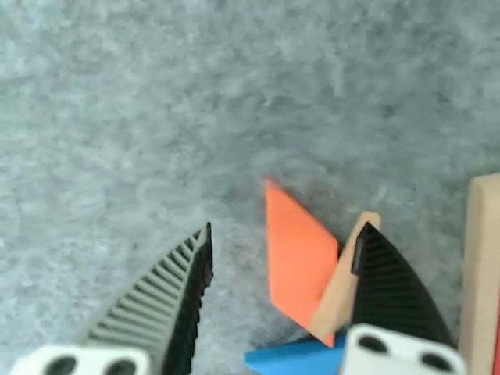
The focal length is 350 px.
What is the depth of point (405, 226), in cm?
13.9
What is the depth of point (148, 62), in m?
0.115
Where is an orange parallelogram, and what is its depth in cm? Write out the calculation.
Location: (302, 249)
Endpoints: (301, 206), (305, 328)
Apparent size = √((305 - 301)² + (328 - 206)²) = 122 px
True size ≈ 4.8 cm
Distance = focal length × true size / apparent size = 350 × 4.8 / 122 = 13.8 cm
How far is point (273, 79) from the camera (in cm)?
11.9
